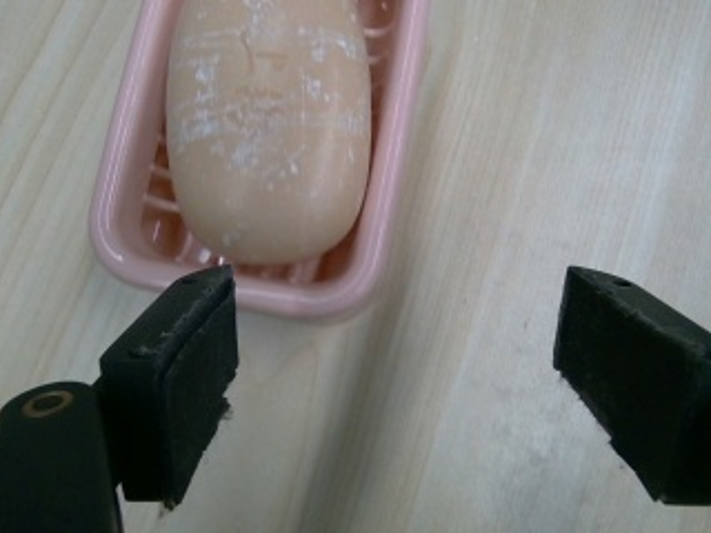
Q: is the spot at 614,280 nearer to camera compared to the pink soap dish located at 389,167
A: yes
Q: How far is the spot at 545,400 from me, looking through this camera?
A: 15.8 centimeters
Q: Can you tell how far the spot at 607,334 is from the camera?
A: 8.4 centimeters
Q: Is the spot at 527,369 located more distant from the camera compared to the spot at 72,476?
A: yes
Q: Checking: how far is the spot at 278,503 from my camera right now?
A: 15.6 centimeters
